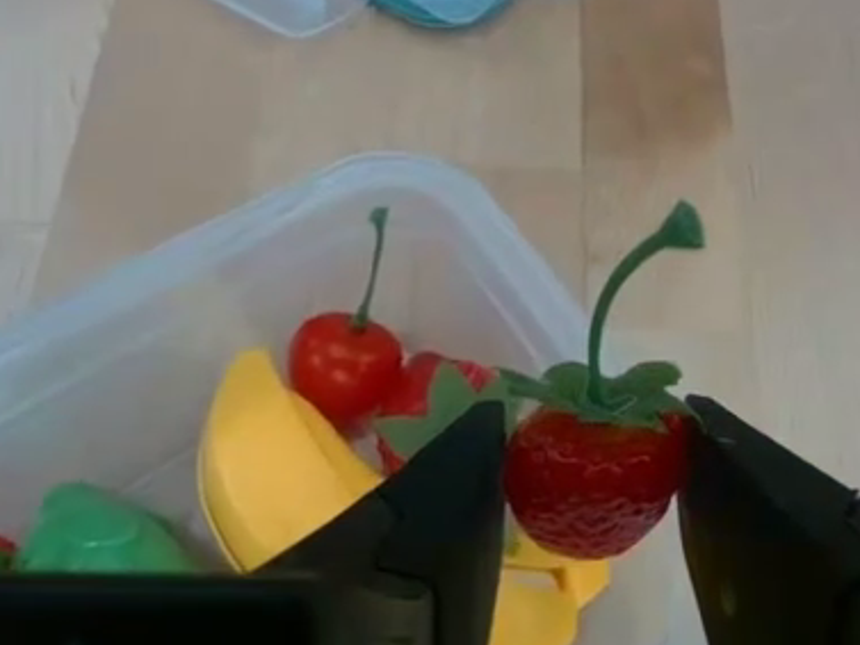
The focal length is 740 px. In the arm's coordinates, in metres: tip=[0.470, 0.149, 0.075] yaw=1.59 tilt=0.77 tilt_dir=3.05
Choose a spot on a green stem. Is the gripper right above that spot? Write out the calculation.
Green stem: pixel (368, 290)
Going straight down, the gripper lands at: (593, 432)
Error right in the image: about -0.041 m
Error up in the image: about 0.045 m
Image right, in the arm's axes = (cos(yaw), sin(yaw)) = (cos(1.59), sin(1.59)) = (-0.019, 1.000)
Image up, in the arm's axes = (-sin(yaw), cos(yaw)) = (-1.000, -0.019)
Move = error right * image right + error up * image up = -0.041 * (-0.019, 1.000) + 0.045 * (-1.000, -0.019) = (-0.044, -0.042) m
New position = tip + move = (0.470, 0.149) + (-0.044, -0.042) = (0.426, 0.107) m
Length of the move = sqrt((-0.044)^2 + (-0.042)^2) = 0.061 m
Lined up (within 0.02 m)? 0.061 >= 0.02, so no
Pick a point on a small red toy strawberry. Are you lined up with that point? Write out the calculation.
Small red toy strawberry: pixel (591, 472)
Going straight down, the gripper lands at: (593, 432)
Error right in the image: about -0.004 m
Error up in the image: about -0.009 m
Image right, in the arm's axes = (cos(yaw), sin(yaw)) = (cos(1.59), sin(1.59)) = (-0.019, 1.000)
Image up, in the arm's axes = (-sin(yaw), cos(yaw)) = (-1.000, -0.019)
Move = error right * image right + error up * image up = -0.004 * (-0.019, 1.000) + (-0.009) * (-1.000, -0.019) = (0.009, -0.004) m
New position = tip + move = (0.470, 0.149) + (0.009, -0.004) = (0.479, 0.145) m
Length of the move = sqrt(0.009^2 + (-0.004)^2) = 0.010 m
Lined up (within 0.02 m)? 0.010 < 0.02, so yes
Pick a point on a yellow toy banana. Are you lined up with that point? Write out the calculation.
Yellow toy banana: pixel (281, 484)
Going straight down, the gripper lands at: (593, 432)
Error right in the image: about -0.054 m
Error up in the image: about -0.001 m
Image right, in the arm's axes = (cos(yaw), sin(yaw)) = (cos(1.59), sin(1.59)) = (-0.019, 1.000)
Image up, in the arm's axes = (-sin(yaw), cos(yaw)) = (-1.000, -0.019)
Move = error right * image right + error up * image up = -0.054 * (-0.019, 1.000) + (-0.001) * (-1.000, -0.019) = (0.002, -0.054) m
New position = tip + move = (0.470, 0.149) + (0.002, -0.054) = (0.472, 0.095) m
Length of the move = sqrt(0.002^2 + (-0.054)^2) = 0.054 m
Lined up (within 0.02 m)? 0.054 >= 0.02, so no
